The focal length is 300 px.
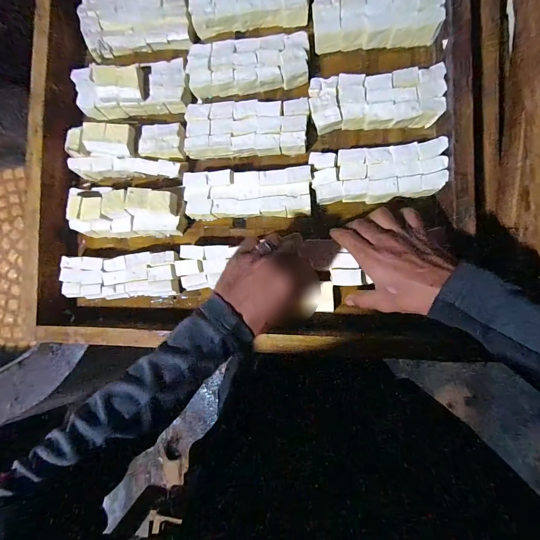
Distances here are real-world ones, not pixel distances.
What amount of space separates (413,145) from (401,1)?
19.4 centimetres

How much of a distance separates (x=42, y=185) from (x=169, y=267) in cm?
22.9

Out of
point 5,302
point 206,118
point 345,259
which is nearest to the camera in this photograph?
point 345,259

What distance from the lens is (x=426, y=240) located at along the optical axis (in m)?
0.312

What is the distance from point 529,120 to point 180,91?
1.450ft

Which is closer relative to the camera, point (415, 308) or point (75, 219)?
point (415, 308)

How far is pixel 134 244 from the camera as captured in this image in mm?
461

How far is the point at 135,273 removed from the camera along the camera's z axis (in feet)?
1.384

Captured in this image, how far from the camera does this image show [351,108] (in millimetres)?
392

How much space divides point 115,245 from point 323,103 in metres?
0.364

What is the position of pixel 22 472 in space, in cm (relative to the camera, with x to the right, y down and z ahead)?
(-19.5, 16.0, 23.5)

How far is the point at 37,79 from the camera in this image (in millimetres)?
437

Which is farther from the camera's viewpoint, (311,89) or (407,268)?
(311,89)

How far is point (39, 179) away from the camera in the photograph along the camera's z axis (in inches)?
17.21

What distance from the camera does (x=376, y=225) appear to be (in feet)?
1.113

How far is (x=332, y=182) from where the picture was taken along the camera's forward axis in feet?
1.281

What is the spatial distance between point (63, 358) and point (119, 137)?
711 mm

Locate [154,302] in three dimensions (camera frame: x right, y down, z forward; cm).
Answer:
(-17.2, 4.8, 44.7)

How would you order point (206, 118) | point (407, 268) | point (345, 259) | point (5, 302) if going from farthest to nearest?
point (5, 302)
point (206, 118)
point (345, 259)
point (407, 268)

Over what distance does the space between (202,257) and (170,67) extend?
0.283 metres

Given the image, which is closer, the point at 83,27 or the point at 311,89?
the point at 311,89

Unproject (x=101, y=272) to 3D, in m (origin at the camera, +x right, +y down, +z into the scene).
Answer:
(-0.242, 0.003, 0.428)

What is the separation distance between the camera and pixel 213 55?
425 millimetres
